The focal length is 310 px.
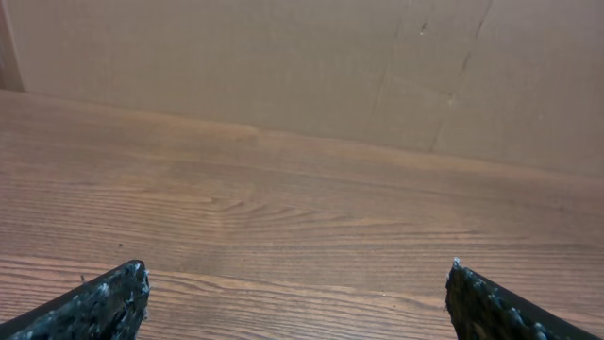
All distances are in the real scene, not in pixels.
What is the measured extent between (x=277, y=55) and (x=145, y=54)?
24.2cm

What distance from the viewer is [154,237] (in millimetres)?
324

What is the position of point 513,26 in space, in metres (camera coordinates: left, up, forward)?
(-0.377, 0.258, 0.543)

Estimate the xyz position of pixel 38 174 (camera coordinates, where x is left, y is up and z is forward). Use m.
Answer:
(0.335, -0.004, 0.383)

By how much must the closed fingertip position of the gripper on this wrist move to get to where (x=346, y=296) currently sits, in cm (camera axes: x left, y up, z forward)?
(-4.4, -8.9, 20.5)

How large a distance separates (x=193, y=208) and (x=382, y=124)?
41.4 centimetres

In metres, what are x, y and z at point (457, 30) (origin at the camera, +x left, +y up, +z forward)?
(-0.276, 0.251, 0.545)

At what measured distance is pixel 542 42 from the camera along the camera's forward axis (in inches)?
21.84

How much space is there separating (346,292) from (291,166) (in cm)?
24.4

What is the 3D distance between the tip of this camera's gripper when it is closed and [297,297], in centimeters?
21.2

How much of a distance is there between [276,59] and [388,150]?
0.922 ft

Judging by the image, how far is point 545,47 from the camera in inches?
22.06

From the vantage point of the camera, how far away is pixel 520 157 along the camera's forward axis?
0.67 metres

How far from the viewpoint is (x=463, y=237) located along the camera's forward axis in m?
0.41

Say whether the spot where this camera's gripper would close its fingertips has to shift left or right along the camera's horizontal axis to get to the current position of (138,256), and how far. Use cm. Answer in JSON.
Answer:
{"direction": "left", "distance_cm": 16.2}

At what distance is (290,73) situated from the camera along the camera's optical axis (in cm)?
57.6

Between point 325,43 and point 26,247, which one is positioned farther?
point 325,43

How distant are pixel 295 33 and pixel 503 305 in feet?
1.81

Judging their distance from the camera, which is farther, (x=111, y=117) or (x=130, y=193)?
(x=111, y=117)

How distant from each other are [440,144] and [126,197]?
0.58m

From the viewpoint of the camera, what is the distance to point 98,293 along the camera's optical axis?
0.07m

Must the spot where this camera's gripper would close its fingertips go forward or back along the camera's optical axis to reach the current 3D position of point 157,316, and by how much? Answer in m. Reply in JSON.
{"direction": "forward", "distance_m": 0.156}

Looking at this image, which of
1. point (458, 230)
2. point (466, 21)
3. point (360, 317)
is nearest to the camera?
point (360, 317)

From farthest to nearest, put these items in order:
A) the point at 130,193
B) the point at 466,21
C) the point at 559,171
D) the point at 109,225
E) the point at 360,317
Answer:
the point at 559,171 → the point at 466,21 → the point at 130,193 → the point at 109,225 → the point at 360,317

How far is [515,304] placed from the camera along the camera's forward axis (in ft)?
0.22

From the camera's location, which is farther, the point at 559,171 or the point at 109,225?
the point at 559,171

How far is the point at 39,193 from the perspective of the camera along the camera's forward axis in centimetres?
35.4
